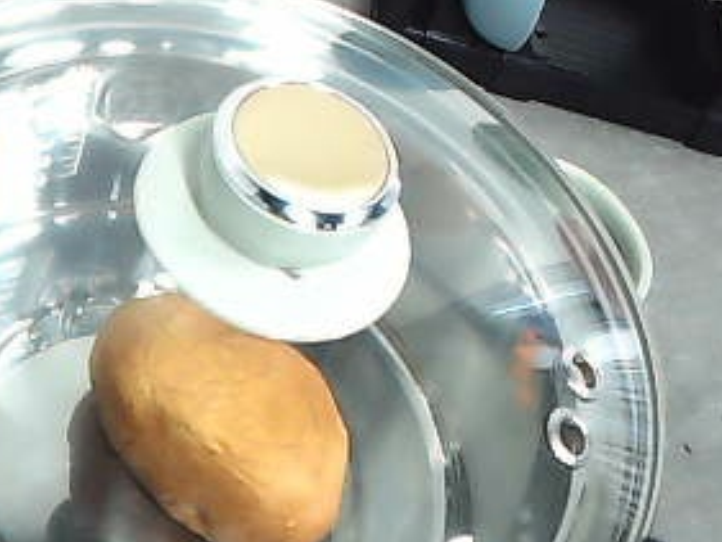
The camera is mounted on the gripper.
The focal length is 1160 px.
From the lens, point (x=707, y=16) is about 688 mm away.
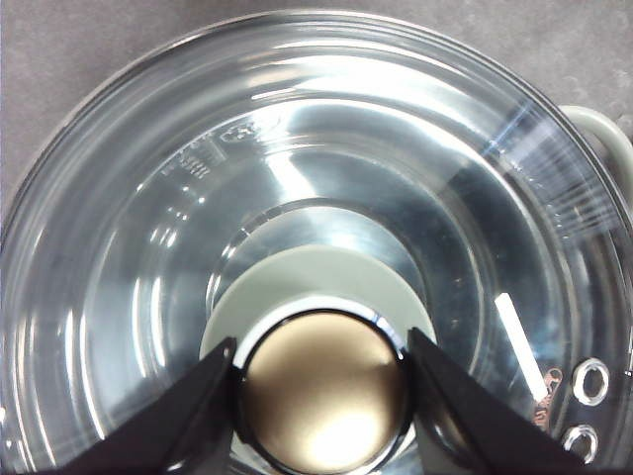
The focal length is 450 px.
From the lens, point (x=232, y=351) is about 113 mm away.
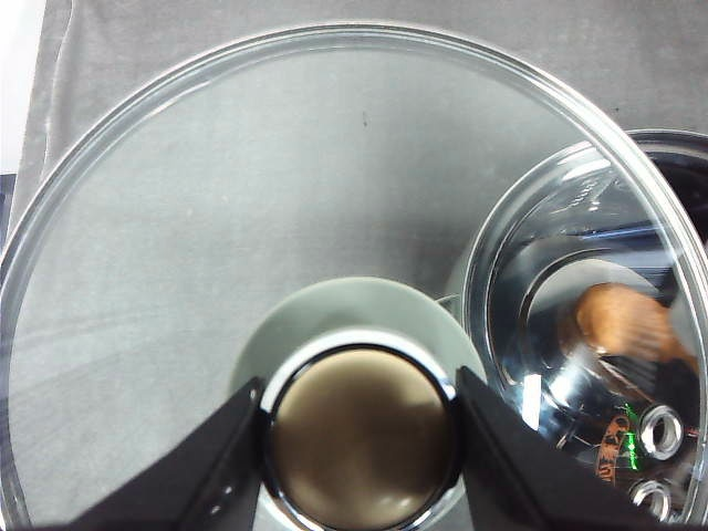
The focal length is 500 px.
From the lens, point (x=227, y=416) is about 84 mm away.
